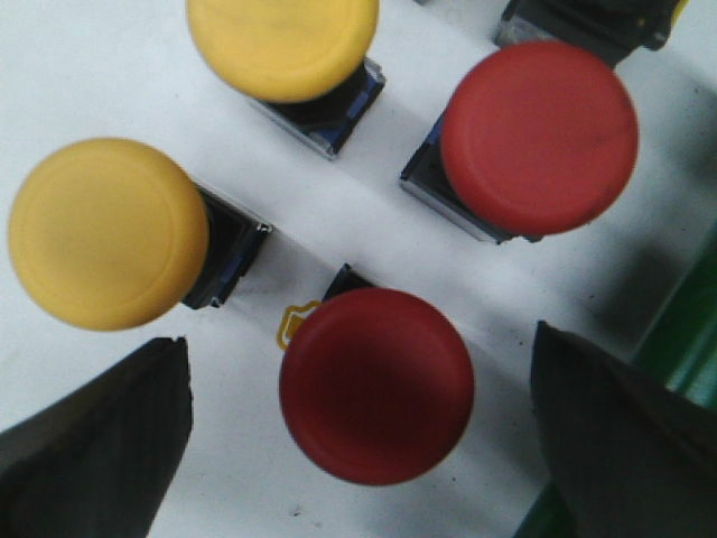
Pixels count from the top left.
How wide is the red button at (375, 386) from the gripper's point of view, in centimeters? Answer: roughly 3.8 centimeters
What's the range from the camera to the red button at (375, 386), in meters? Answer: roughly 0.106 meters
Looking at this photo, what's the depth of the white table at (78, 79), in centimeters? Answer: roughly 18.2 centimeters
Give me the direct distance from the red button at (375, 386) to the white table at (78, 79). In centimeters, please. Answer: roughly 14.7 centimeters
